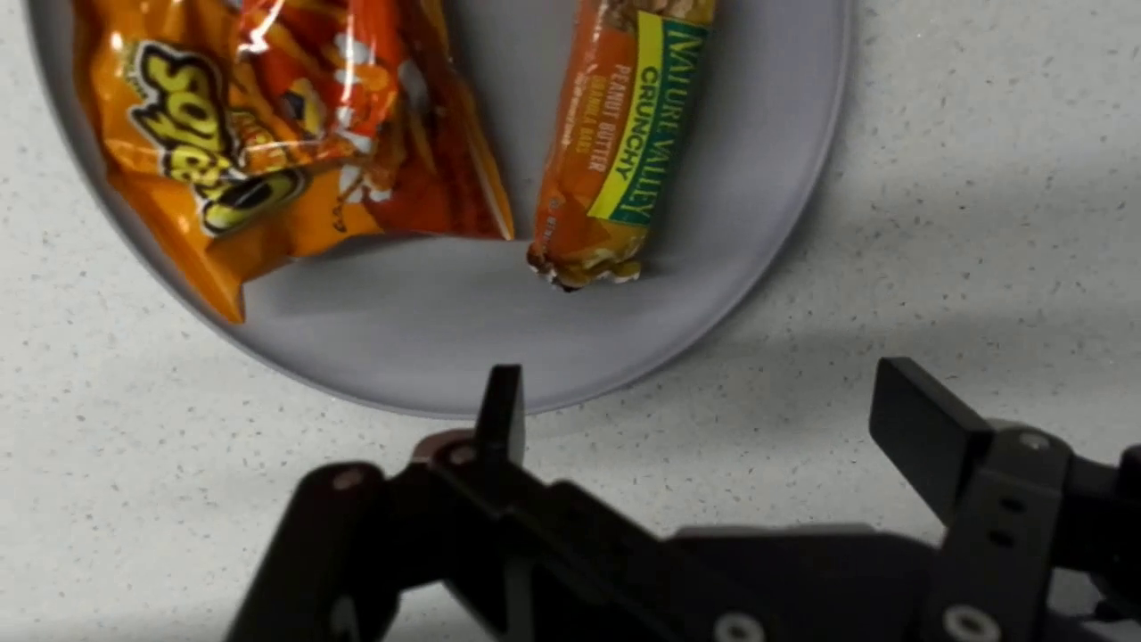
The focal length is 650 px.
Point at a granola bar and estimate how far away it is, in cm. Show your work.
Position in the image: (619, 134)
Endpoints: (556, 127), (675, 153)
Apparent size = sqrt((675 - 556)^2 + (153 - 127)^2) = 122 px
True size ≈ 4.1 cm
Distance from the camera = focal length * true size / apparent size = 650 * 4.1 / 122 = 21.8 cm
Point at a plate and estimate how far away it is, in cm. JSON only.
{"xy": [429, 339], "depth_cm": 26.9}
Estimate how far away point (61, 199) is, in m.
0.243
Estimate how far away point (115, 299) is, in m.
0.261
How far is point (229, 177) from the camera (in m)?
0.194
